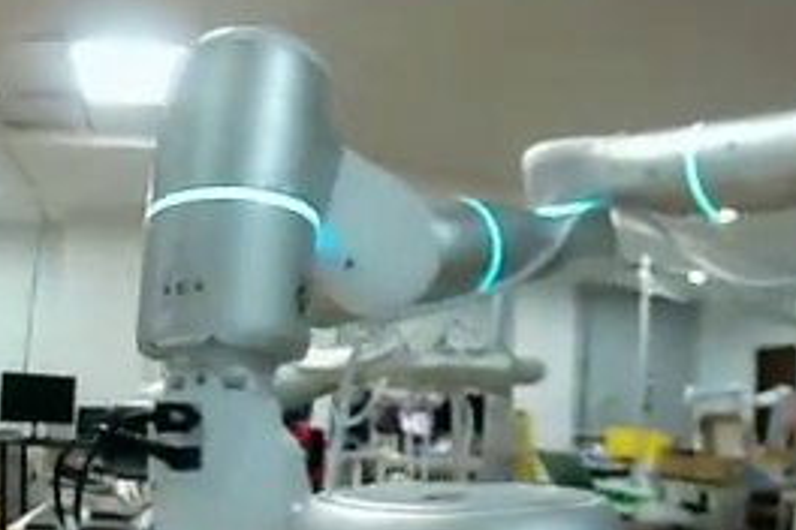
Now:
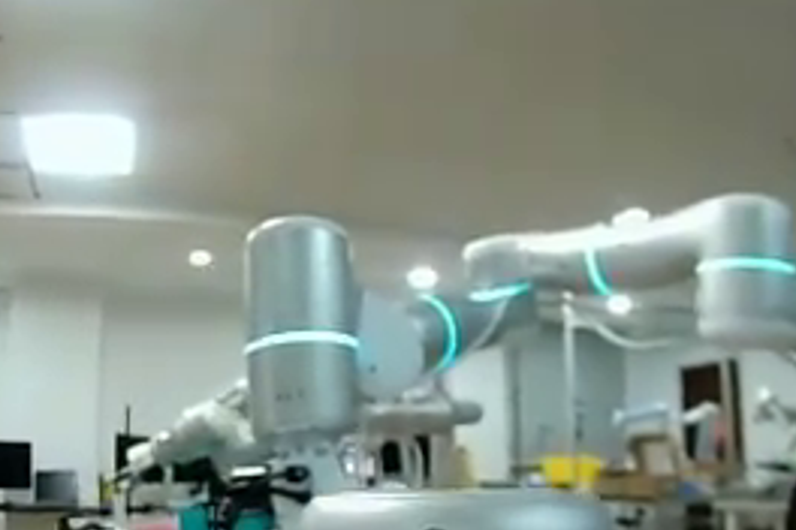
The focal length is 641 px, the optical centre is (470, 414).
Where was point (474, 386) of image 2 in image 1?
[539, 344]
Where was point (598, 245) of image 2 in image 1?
[700, 147]
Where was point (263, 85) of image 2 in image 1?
[327, 12]
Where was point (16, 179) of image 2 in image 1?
[68, 108]
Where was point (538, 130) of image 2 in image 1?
[623, 77]
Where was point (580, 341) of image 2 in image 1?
[655, 309]
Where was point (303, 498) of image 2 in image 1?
[188, 457]
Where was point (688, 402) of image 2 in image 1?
[763, 384]
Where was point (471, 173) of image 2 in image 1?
[550, 120]
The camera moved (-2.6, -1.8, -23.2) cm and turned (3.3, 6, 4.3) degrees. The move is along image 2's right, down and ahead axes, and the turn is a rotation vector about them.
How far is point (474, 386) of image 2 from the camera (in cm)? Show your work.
In image 1: (539, 344)
Lens distortion: small
Corrected for the turn = (539, 344) rotated by (-3.3, -6, -4.3) degrees = (467, 379)
Disparity in x = 467 - 474 = -7 px, too small to triangulate
Depth by eye ~ 511.7 cm
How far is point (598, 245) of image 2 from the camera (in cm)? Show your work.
In image 1: (700, 147)
Lens distortion: too large to triangulate
Depth by eye ~ 82.1 cm
